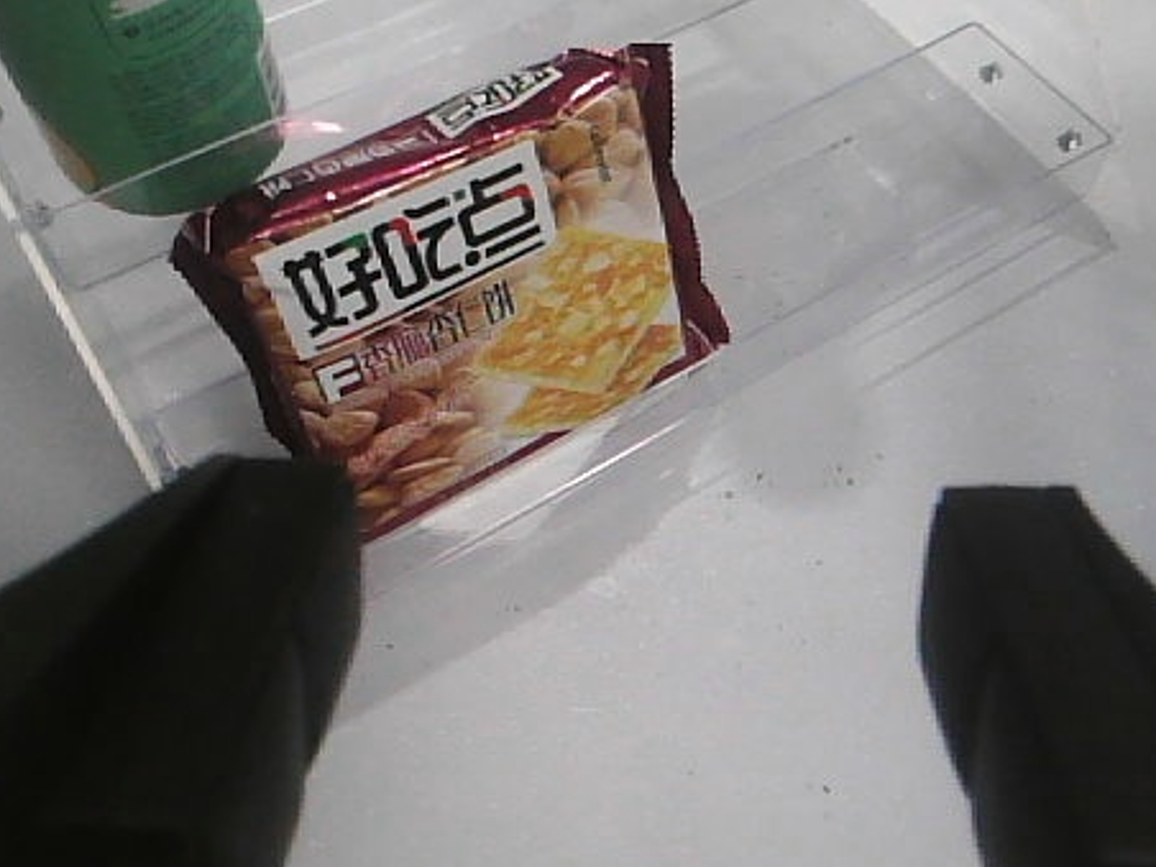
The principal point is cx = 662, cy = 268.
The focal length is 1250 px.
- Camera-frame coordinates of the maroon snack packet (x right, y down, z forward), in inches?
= (-2.3, 0.2, 13.8)
